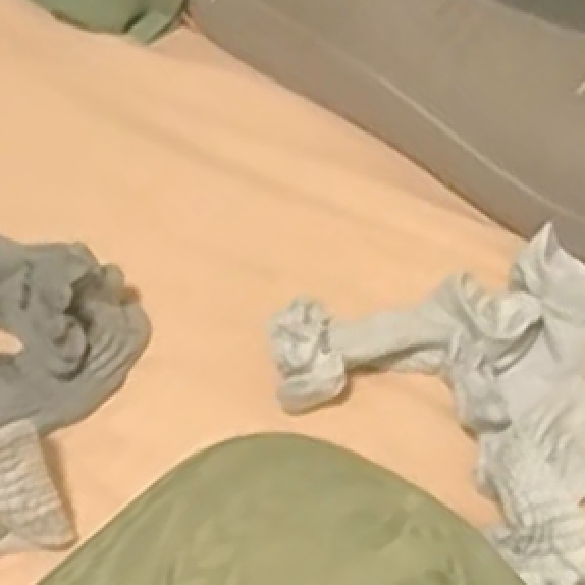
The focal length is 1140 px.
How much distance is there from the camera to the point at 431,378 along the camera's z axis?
0.668m

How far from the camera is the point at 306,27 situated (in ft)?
2.662

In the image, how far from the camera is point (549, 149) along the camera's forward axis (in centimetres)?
71.8

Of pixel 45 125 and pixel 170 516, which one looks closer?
pixel 170 516

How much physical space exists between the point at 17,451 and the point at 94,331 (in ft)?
0.361

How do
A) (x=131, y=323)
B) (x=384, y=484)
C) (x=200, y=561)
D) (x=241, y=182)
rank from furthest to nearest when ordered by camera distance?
(x=241, y=182), (x=131, y=323), (x=384, y=484), (x=200, y=561)

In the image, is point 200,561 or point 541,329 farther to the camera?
point 541,329

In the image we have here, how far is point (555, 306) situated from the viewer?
2.134ft

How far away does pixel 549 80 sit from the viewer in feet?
2.360

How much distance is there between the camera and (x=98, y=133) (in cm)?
83.0

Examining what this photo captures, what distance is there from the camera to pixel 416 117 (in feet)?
2.551

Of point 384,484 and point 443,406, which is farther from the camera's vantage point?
point 443,406

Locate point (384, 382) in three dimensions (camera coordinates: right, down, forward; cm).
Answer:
(5.5, 5.3, 67.4)

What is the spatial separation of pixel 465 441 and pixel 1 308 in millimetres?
286

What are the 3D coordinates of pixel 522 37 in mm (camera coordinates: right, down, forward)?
(148, -163, 732)

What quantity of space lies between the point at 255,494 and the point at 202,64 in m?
0.514

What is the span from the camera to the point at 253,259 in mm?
761

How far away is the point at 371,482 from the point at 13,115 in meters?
0.510

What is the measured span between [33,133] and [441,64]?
0.976 ft

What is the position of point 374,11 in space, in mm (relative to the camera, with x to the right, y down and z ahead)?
(55, -190, 776)

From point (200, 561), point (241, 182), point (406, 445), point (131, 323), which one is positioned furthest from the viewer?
point (241, 182)

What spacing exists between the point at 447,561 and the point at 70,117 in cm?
52.7

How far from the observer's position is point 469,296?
673 mm
